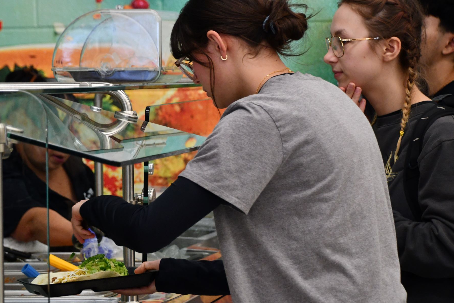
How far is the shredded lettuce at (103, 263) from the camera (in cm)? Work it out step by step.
Endpoints: (79, 266), (127, 269)
True size ≈ 10.5 cm
Apparent size = √((127 - 79)² + (269 - 266)²) = 48 px
Focal length ≈ 1820 px
Distance = focal length × true size / apparent size = 1820 × 10.5 / 48 = 398.1 cm
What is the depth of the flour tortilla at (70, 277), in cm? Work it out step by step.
Endpoints: (32, 281), (116, 272)
True size ≈ 18.2 cm
Apparent size = √((116 - 32)² + (281 - 272)²) = 84 px
Distance = focal length × true size / apparent size = 1820 × 18.2 / 84 = 394.3 cm
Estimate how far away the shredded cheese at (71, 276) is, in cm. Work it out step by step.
Endpoints: (51, 281), (86, 272)
True size ≈ 7.9 cm
Apparent size = √((86 - 51)² + (281 - 272)²) = 36 px
Distance = focal length × true size / apparent size = 1820 × 7.9 / 36 = 399.4 cm
